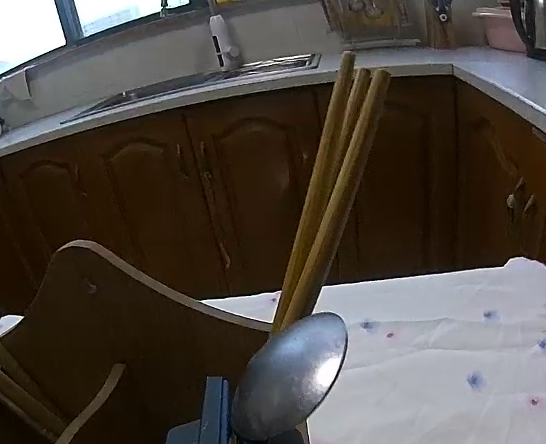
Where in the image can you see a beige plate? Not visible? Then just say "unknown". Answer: unknown
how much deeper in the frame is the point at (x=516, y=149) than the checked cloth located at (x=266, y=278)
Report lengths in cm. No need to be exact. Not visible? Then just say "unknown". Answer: unknown
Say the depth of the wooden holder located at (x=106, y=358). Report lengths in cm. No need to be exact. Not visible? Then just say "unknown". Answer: 15 cm.
